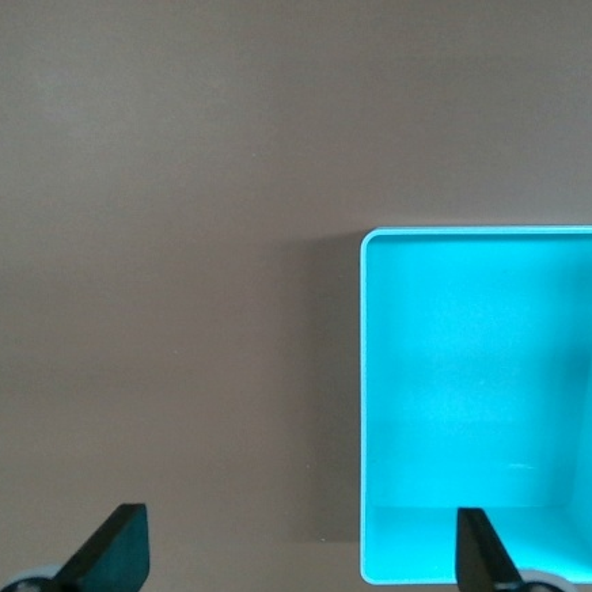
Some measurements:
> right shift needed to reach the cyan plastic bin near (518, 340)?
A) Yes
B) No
A
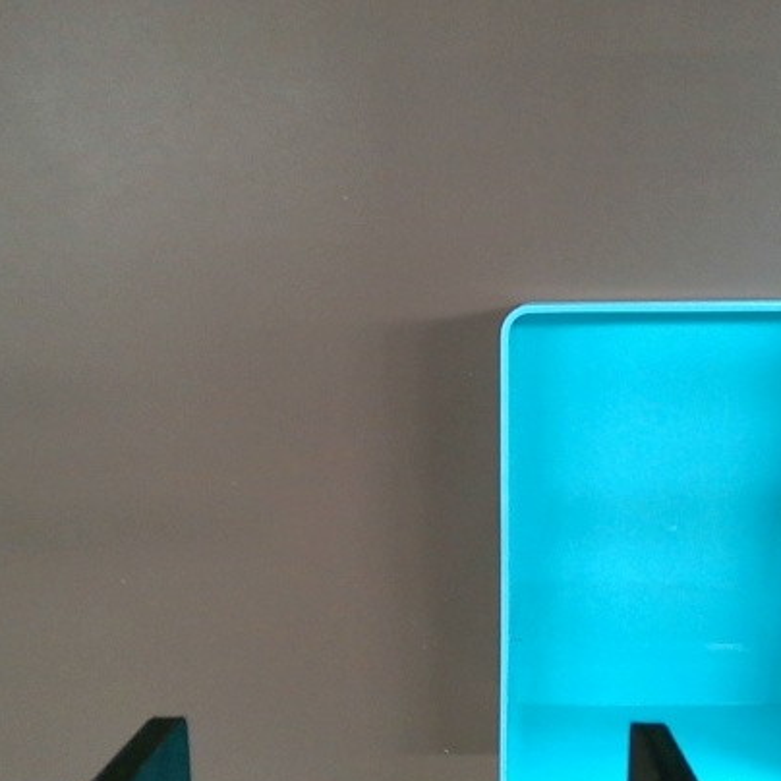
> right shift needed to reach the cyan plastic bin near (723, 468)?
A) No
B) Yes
B
